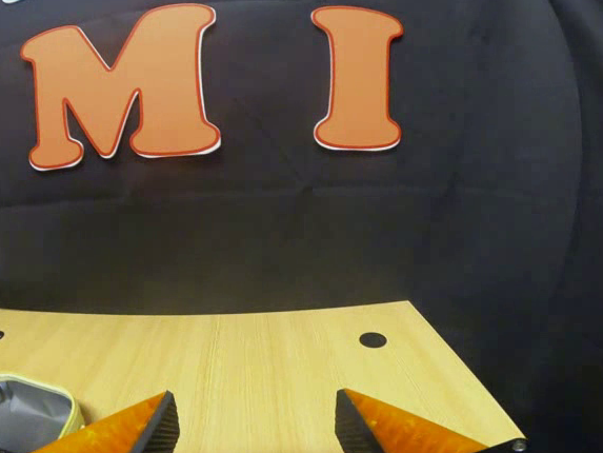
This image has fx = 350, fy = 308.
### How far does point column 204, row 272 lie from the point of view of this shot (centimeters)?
63.1

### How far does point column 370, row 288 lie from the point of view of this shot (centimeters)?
71.2

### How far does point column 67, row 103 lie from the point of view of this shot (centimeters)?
44.5

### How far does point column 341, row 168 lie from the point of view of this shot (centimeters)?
59.2

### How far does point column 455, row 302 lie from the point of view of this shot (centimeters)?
75.3

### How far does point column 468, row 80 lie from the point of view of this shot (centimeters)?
56.2

